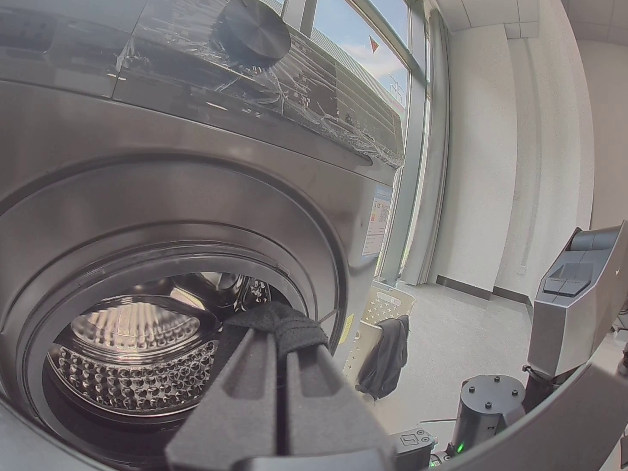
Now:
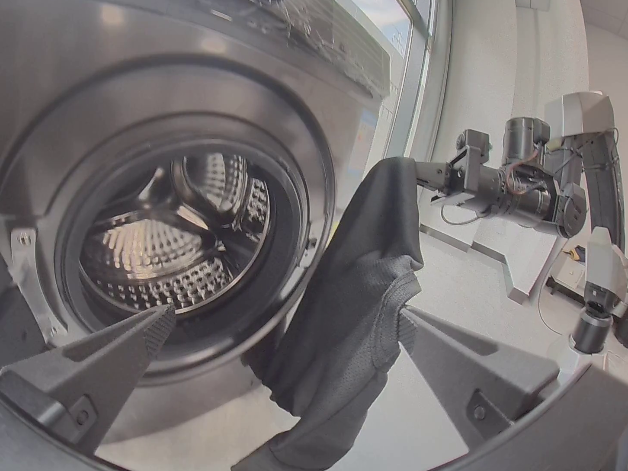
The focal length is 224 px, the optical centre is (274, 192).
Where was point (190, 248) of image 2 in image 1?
[187, 329]
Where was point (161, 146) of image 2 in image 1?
[121, 269]
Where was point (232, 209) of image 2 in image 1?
[233, 288]
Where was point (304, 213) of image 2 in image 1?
[311, 312]
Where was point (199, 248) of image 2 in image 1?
[197, 329]
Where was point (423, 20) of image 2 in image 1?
[420, 68]
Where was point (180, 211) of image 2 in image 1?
[174, 293]
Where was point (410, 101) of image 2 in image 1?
[415, 151]
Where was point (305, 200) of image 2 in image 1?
[311, 299]
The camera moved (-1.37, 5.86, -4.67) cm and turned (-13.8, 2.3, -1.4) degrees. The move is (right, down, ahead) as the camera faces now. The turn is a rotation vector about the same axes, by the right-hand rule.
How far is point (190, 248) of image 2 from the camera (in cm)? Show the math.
In image 1: (187, 329)
Lens distortion: too large to triangulate
Estimated depth ≈ 56.7 cm
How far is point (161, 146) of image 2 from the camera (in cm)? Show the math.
In image 1: (121, 269)
Lens distortion: too large to triangulate
Estimated depth ≈ 18.7 cm
